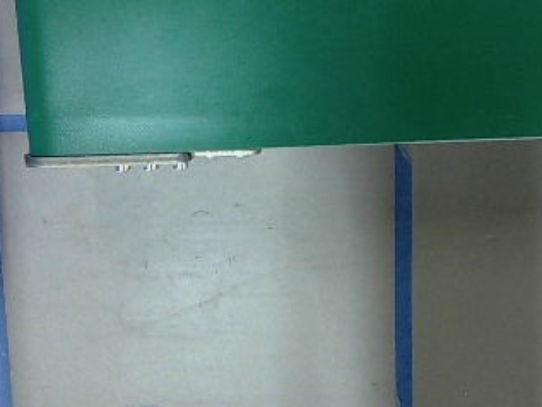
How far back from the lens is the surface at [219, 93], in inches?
about 14.9 inches
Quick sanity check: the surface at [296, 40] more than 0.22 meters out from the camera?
yes
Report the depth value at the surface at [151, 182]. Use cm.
about 46.3 centimeters
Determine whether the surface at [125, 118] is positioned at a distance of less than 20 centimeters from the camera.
no
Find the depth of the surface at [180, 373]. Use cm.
about 48.7 centimeters
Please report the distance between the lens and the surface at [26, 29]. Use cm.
about 38.2 centimeters
